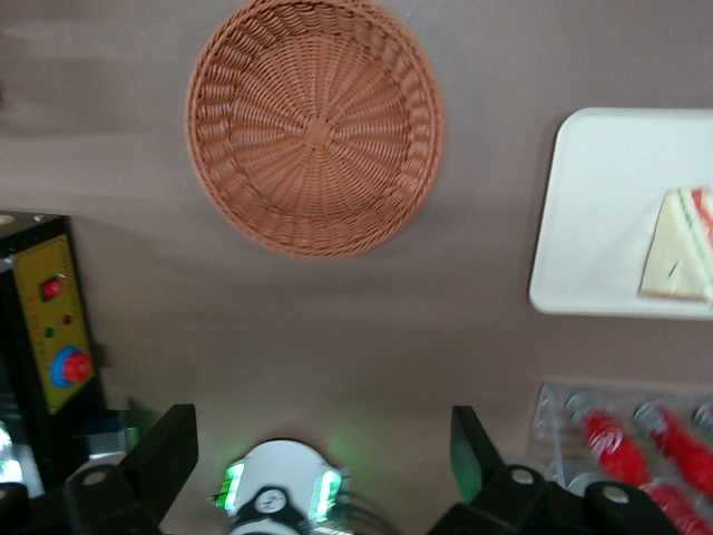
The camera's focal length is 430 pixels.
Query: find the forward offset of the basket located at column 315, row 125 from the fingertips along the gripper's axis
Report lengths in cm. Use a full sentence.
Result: The approach depth from the fingertips to the basket located at column 315, row 125 is about 39.2 cm.
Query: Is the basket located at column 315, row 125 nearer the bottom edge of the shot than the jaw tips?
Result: No.
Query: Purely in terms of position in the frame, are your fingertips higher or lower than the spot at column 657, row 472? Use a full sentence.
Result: The fingertips are higher in the frame.
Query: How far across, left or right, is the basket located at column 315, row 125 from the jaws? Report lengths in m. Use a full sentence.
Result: The sideways correction needed to align the end effector with the basket located at column 315, row 125 is 0.038 m to the left.
